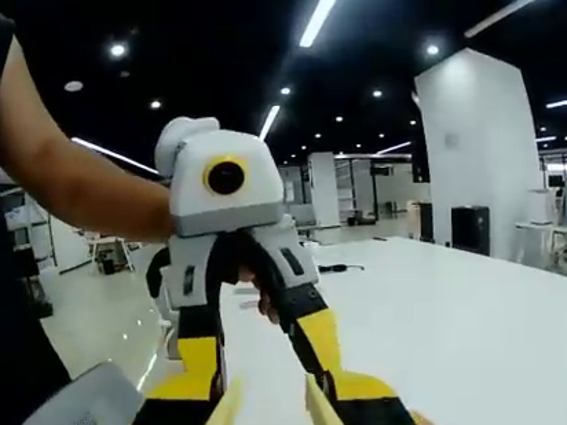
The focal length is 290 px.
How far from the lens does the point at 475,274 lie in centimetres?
88.2

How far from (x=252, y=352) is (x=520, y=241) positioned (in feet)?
9.875

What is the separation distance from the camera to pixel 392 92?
3931mm

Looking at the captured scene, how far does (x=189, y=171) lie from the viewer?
0.575 feet

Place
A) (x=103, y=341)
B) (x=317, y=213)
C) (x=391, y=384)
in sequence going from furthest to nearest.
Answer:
(x=317, y=213)
(x=103, y=341)
(x=391, y=384)

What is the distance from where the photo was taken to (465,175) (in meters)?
2.615

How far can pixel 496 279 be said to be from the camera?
2.583ft

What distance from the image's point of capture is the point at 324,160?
17.864 feet

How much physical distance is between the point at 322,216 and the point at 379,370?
16.553ft

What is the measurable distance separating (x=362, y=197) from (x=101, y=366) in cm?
549.1

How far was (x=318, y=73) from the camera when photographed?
3.463 m

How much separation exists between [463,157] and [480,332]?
107.48 inches

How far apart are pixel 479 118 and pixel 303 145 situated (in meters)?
3.513

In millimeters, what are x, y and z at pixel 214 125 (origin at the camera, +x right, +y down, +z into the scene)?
(-53, -68, 213)

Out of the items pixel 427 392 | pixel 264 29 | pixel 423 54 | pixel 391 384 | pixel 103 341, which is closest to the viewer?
pixel 427 392

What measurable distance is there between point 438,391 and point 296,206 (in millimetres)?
5240

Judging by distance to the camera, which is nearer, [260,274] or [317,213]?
[260,274]

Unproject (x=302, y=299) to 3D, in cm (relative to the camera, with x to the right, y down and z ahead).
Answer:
(1.1, 4.9, 15.9)

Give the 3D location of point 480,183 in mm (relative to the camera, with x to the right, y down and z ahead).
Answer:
(1971, -347, 2420)

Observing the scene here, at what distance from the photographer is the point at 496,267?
0.906 m

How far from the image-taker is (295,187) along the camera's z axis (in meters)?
5.566

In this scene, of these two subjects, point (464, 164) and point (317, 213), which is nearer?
point (464, 164)

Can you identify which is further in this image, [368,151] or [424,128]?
[368,151]
